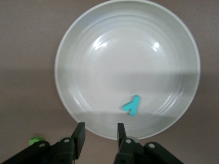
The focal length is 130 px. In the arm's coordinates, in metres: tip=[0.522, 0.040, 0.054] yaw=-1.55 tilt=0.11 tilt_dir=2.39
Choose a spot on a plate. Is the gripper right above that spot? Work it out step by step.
Plate: pixel (86, 51)
Spot straight below the gripper: (105, 111)
Gap right in the picture ≈ -0.028 m
Gap up in the picture ≈ 0.098 m
Picture right, in the arm's axes = (cos(yaw), sin(yaw)) = (cos(-1.55), sin(-1.55)) = (0.021, -1.000)
Picture up, in the arm's axes = (-sin(yaw), cos(yaw)) = (1.000, 0.021)
Move = gap right × picture right + gap up × picture up = -0.028 × (0.021, -1.000) + 0.098 × (1.000, 0.021) = (0.097, 0.030) m
New position = tip + move = (0.522, 0.040) + (0.097, 0.030) = (0.619, 0.070) m
Distance to move = √(0.097² + 0.030²) = 0.102 m
Lined up (within 0.02 m)? 0.102 ≥ 0.02, so no
